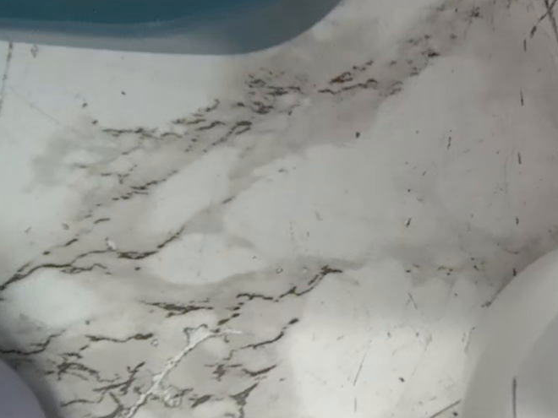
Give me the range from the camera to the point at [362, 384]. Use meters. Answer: The depth is 0.153 m.
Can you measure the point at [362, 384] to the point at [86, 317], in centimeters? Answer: Best guess: 7.3 cm.
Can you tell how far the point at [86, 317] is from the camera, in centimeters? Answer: Looks like 16.8 cm.
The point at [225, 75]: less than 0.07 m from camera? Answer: No
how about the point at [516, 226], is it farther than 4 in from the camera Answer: Yes
